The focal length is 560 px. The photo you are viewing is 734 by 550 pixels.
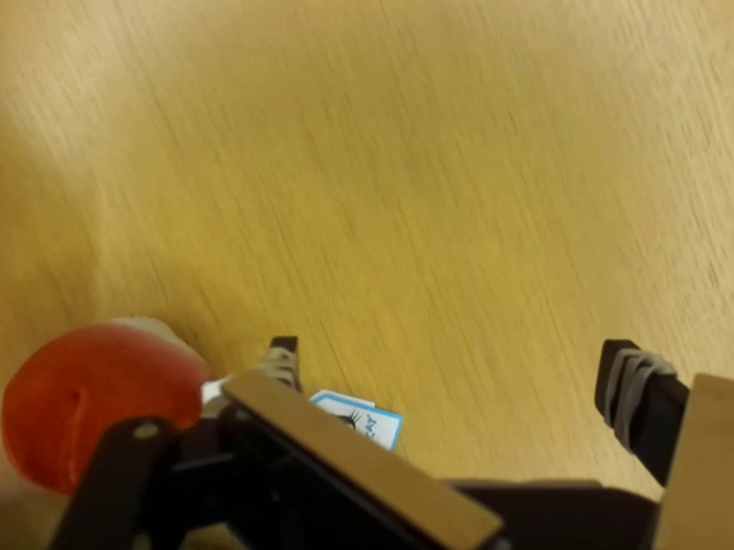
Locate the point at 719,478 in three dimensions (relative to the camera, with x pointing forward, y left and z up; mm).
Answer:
(89, -55, -32)

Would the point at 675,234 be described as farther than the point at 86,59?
Yes

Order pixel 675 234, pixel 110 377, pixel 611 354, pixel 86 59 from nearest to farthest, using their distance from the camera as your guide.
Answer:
pixel 611 354, pixel 110 377, pixel 86 59, pixel 675 234

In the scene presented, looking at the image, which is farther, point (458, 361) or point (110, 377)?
point (458, 361)

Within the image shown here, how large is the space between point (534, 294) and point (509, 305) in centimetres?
1.3

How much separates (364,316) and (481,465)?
0.089 m

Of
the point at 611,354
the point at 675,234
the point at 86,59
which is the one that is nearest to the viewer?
the point at 611,354

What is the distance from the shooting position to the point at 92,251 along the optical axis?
0.241 m

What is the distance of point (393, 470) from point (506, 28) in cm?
22.0

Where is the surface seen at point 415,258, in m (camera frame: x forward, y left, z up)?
(0.253, -0.022, 0.007)

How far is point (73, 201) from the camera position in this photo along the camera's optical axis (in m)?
0.239

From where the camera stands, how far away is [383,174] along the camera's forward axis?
0.815 ft

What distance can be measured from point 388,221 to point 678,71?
0.146m

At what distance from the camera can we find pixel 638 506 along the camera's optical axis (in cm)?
9.1

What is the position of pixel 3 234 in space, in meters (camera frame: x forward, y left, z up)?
(0.238, 0.158, 0.017)

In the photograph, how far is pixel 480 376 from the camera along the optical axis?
26.0cm

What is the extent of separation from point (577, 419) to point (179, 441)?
21.5cm

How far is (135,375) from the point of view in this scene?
0.191 meters

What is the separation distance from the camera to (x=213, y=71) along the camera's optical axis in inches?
9.42

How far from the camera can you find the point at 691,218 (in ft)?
0.861

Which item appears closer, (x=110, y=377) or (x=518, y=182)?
(x=110, y=377)

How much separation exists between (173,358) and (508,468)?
0.530 feet

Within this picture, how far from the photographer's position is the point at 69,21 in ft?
0.765
